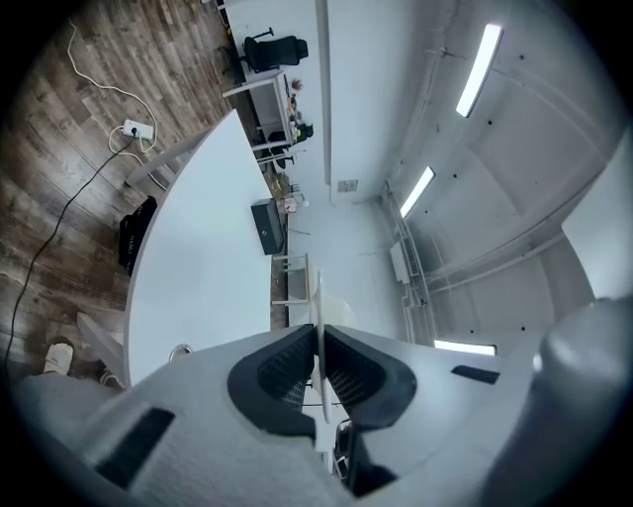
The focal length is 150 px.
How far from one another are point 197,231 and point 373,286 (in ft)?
11.665

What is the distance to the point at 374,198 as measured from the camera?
4.188 meters

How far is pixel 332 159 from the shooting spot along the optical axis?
2984 millimetres

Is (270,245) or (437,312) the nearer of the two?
(270,245)

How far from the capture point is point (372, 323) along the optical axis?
3017 mm

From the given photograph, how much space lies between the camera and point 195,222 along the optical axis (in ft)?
0.860

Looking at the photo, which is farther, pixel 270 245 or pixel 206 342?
pixel 270 245

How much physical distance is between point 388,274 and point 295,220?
285.1cm

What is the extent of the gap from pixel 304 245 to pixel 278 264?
929 mm

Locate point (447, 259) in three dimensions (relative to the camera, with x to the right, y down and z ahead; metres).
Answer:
(2.408, 0.149, 2.227)

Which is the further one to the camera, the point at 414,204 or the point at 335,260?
the point at 335,260

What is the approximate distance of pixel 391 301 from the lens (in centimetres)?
316.9

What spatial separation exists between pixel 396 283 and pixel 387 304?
55.8 centimetres

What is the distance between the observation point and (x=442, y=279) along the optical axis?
7.747 feet

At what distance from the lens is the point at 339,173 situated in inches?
132.22

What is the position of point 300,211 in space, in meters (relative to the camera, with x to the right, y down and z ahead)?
(-0.477, -1.179, 4.242)

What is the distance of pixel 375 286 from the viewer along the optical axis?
3.327m
